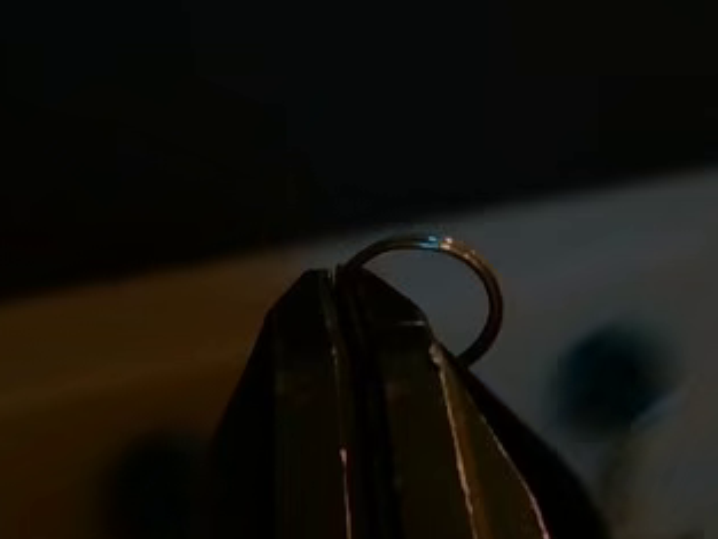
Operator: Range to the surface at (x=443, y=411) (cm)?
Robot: Around 8.3 cm
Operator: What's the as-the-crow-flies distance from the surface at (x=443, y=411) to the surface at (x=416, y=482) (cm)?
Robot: Around 0.9 cm
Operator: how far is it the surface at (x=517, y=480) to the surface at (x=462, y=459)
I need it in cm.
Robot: Around 0.6 cm
